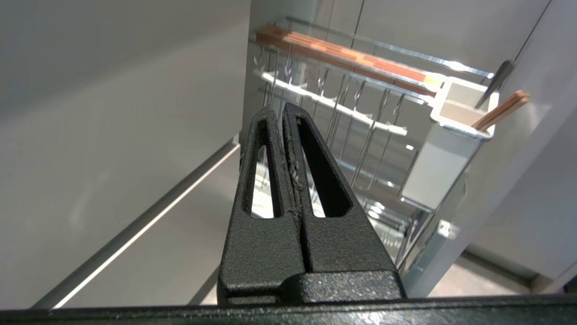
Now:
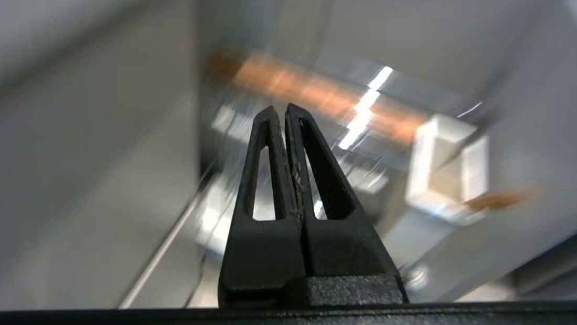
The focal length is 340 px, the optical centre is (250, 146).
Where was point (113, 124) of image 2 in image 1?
[191, 15]
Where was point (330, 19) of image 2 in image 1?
[368, 23]
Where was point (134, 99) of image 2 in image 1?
[207, 6]
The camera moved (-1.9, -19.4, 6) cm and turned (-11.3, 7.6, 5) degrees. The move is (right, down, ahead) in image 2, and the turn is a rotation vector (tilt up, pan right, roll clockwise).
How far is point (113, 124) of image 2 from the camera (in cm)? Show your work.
Same point in image 1: (191, 15)
Lens distortion: small
With the camera's turn undone = (191, 15) rotated by (11.3, -7.6, -5) degrees = (118, -68)
Parallax in y = -68 - 124 = -192 px
Pixels from centre = -68 - 146 = -214 px
Depth = (focal length * move down - pixels from centre * move ahead) / parallax = (340 * (-19.4) - (-214) * 6) / (-192) = (-6596 - (-1284)) / (-192) = -5312 / (-192) = 27.7 cm
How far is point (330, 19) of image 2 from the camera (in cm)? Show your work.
Same point in image 1: (368, 23)
Lens distortion: small
With the camera's turn undone = (368, 23) rotated by (11.3, -7.6, -5) degrees = (314, -62)
Parallax in y = -62 - 19 = -81 px
Pixels from centre = -62 - 146 = -208 px
Depth = (focal length * move down - pixels from centre * move ahead) / parallax = (340 * (-19.4) - (-208) * 6) / (-81) = (-6596 - (-1248)) / (-81) = -5348 / (-81) = 66.0 cm
